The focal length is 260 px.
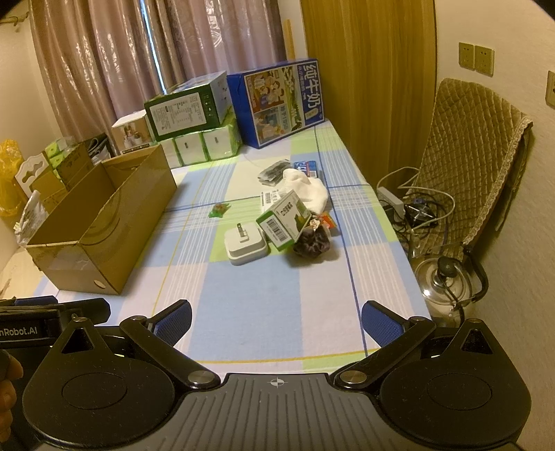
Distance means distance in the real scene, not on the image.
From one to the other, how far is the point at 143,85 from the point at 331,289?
1778mm

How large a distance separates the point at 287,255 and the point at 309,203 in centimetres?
11.3

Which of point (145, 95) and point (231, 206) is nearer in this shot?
point (231, 206)

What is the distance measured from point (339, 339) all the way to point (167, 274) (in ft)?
0.972

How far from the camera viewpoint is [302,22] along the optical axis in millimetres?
614

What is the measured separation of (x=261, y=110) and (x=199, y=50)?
1127 mm

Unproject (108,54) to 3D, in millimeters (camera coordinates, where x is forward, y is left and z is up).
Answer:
(1128, 1137, 1256)

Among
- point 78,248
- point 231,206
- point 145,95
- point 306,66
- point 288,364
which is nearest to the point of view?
point 288,364

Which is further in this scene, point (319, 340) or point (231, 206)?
point (231, 206)

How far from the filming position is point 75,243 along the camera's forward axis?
0.998 feet

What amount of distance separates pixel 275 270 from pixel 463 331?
0.329 meters

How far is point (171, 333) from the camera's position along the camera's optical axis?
0.325 ft

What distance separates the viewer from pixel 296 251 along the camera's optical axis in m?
0.390

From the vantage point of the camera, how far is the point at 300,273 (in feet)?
1.240

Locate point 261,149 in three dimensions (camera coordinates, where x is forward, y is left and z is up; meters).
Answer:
(0.715, 0.043, 0.260)

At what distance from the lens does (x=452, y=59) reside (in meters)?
0.576

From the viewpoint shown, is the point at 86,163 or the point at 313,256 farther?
the point at 86,163

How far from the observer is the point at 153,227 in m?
0.519

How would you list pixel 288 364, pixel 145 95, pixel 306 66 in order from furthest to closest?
pixel 145 95 > pixel 306 66 > pixel 288 364

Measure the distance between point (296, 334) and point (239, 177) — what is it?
42.8 cm

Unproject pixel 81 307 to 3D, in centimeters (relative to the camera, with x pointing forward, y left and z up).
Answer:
(14.2, 13.9, -4.8)

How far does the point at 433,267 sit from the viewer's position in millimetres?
506

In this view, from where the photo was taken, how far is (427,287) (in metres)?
0.490
